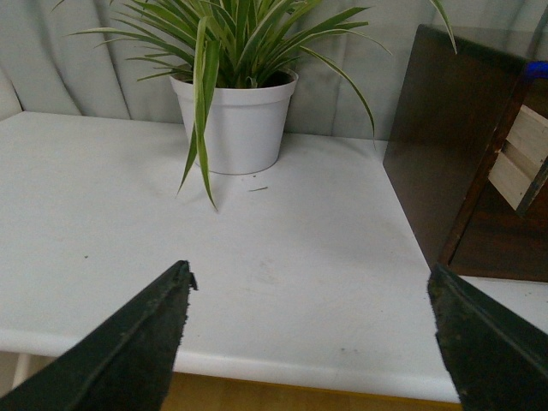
Q1. I want to know how far the spot at column 192, row 28 is from the camera. Roughly is fine.
A1. Estimated at 419 mm.

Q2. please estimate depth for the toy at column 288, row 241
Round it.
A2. I don't see the toy anywhere in the frame.

Q3. Estimate how far from the lens the spot at column 304, row 334 is. Roughly is fine.
A3. It's about 288 mm away.

